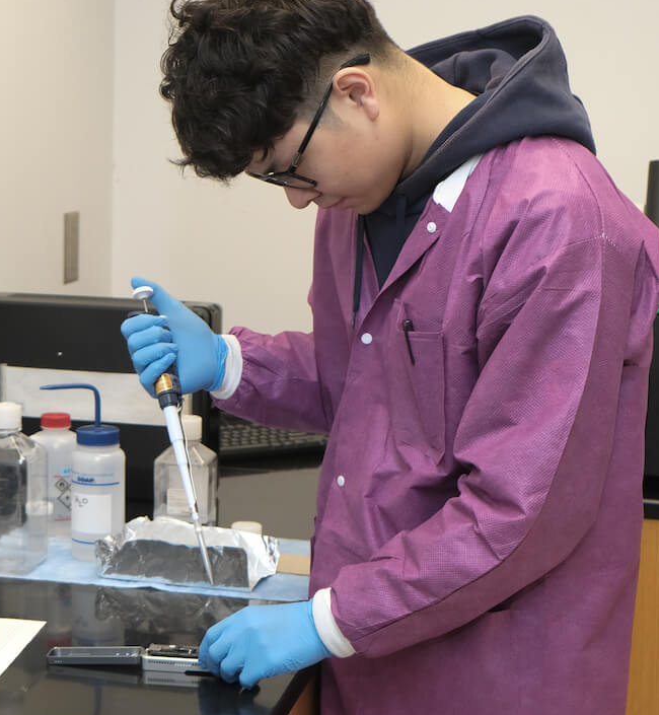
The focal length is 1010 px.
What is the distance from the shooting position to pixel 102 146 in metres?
2.26

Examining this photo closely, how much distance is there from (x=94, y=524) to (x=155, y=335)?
10.6 inches

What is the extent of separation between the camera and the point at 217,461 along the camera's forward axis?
1663mm

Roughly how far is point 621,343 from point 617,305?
4 cm

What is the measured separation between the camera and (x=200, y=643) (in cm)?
108

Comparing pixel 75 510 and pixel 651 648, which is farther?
pixel 651 648

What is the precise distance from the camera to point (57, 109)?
2012mm

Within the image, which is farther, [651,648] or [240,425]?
[240,425]

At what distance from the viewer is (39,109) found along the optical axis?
1.92 m

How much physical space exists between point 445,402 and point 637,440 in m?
0.20

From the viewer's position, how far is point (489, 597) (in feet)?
3.17

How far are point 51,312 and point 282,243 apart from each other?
2.85ft

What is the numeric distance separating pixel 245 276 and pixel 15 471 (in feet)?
3.45

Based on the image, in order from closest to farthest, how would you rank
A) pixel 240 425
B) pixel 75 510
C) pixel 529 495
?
pixel 529 495 < pixel 75 510 < pixel 240 425

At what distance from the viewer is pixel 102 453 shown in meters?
1.32

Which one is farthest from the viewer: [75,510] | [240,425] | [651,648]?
[240,425]

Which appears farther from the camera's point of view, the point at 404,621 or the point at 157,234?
the point at 157,234

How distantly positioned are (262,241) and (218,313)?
0.72m

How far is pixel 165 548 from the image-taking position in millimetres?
1241

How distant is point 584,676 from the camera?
104 centimetres

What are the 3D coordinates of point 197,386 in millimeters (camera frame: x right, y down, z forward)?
(-170, 38, 1296)

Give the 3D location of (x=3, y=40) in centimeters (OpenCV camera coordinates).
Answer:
(-58, -56, 177)

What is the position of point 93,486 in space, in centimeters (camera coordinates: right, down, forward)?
(-31, 17, 130)
